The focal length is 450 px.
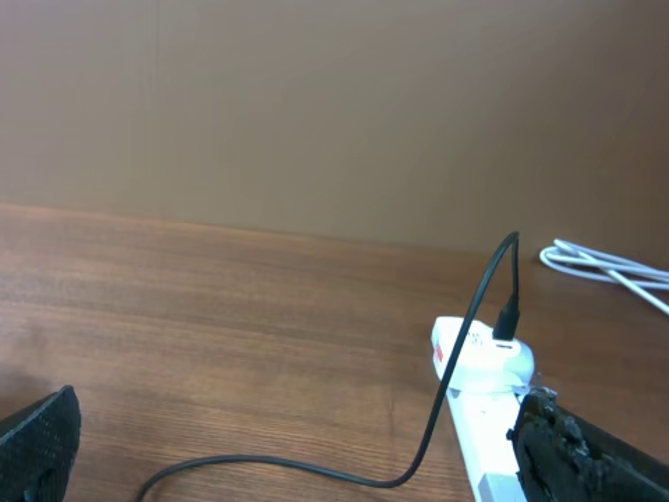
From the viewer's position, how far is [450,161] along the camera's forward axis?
60.5 cm

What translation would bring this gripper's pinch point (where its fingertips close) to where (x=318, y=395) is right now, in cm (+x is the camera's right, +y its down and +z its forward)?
(-0.6, 8.0, 26.7)

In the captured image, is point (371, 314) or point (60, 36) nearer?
point (371, 314)

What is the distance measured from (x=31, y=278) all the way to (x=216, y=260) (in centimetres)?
19.9

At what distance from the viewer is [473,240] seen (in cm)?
65.9

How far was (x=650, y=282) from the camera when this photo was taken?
62.2 centimetres

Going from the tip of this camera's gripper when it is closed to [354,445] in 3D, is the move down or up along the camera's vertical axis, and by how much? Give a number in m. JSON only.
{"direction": "down", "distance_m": 0.102}

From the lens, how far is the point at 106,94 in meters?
0.55

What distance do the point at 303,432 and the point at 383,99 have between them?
0.41 m

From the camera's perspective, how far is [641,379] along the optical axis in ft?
1.45

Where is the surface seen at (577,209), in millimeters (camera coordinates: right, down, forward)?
(329, -56, 642)

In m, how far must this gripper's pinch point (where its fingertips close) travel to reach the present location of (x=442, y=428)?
0.29

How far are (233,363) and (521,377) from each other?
228 millimetres

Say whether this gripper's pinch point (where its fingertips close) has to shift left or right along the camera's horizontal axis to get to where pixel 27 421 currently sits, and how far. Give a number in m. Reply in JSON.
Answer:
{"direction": "left", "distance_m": 0.044}

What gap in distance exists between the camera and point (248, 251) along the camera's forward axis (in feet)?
1.88

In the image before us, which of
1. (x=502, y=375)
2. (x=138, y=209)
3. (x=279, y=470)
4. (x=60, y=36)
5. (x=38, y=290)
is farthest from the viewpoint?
(x=138, y=209)

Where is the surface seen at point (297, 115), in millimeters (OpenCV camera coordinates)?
(-48, -173, 572)

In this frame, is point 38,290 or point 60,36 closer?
point 38,290

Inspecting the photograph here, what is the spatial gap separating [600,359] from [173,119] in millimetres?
555

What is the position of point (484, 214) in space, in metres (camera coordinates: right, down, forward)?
(0.204, -0.051, 0.641)

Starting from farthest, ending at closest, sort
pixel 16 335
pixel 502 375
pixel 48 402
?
pixel 16 335 → pixel 502 375 → pixel 48 402

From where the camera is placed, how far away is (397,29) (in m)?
0.53

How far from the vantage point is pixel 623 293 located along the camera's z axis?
60.3cm

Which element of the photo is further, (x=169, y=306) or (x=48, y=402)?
(x=169, y=306)

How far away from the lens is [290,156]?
596 mm

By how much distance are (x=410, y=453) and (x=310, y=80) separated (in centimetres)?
43.0

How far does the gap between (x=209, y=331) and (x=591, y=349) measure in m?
0.38
